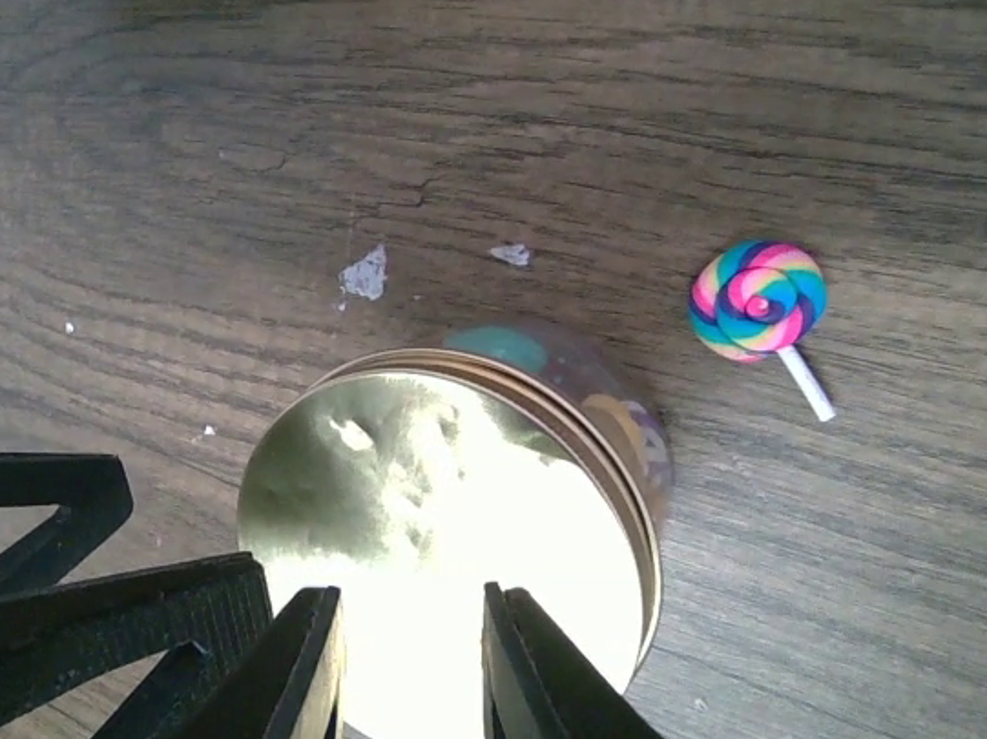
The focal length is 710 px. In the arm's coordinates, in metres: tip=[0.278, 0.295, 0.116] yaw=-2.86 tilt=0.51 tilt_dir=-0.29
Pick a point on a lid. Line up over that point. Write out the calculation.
Lid: pixel (405, 489)
Spot straight below the gripper: (491, 540)
Gap right in the image ≈ -0.017 m
Gap up in the image ≈ 0.007 m
Image right, in the arm's axes = (cos(yaw), sin(yaw)) = (cos(-2.86), sin(-2.86)) = (-0.961, -0.278)
Image up, in the arm's axes = (-sin(yaw), cos(yaw)) = (0.278, -0.961)
Move = gap right × image right + gap up × image up = -0.017 × (-0.961, -0.278) + 0.007 × (0.278, -0.961) = (0.018, -0.002) m
Goal = tip + move = (0.278, 0.295) + (0.018, -0.002) = (0.296, 0.293) m
Length of the move = √(0.018² + (-0.002)²) = 0.018 m
Lined up to begin with (within 0.02 m)? 0.018 < 0.02, so yes
